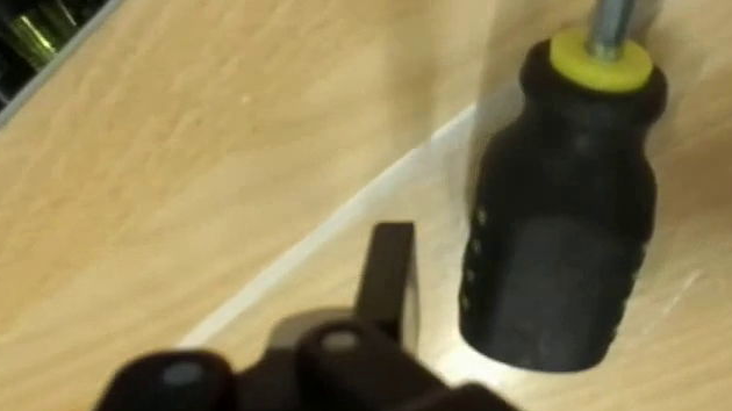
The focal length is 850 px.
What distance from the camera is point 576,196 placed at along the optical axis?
0.152 m

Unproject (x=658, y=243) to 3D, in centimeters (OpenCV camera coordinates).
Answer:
(6.5, 0.8, 18.2)

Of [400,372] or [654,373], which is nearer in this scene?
[400,372]

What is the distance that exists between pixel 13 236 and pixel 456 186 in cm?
10.5

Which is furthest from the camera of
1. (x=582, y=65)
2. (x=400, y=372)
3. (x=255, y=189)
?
(x=255, y=189)

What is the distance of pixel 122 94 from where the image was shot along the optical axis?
0.611 feet

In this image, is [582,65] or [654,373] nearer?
[582,65]

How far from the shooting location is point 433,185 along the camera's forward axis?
0.187 metres

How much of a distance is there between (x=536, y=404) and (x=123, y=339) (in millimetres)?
107

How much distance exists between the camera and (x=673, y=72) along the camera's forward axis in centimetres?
15.9

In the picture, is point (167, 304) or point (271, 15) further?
point (167, 304)

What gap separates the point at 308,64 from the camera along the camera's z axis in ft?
0.575

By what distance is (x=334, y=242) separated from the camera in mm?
200

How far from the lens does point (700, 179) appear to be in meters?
0.171

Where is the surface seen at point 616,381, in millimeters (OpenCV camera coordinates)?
(63, 44, 207)

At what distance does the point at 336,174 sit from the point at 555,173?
55mm

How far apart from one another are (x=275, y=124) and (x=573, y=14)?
0.215 feet

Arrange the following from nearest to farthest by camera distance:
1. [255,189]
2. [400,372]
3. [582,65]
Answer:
[400,372] < [582,65] < [255,189]

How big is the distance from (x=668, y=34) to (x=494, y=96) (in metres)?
0.037

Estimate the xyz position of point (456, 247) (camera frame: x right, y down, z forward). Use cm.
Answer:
(2.1, 1.0, 19.5)

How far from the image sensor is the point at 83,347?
0.234 meters

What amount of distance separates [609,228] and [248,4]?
8.1 centimetres

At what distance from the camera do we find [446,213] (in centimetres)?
19.0
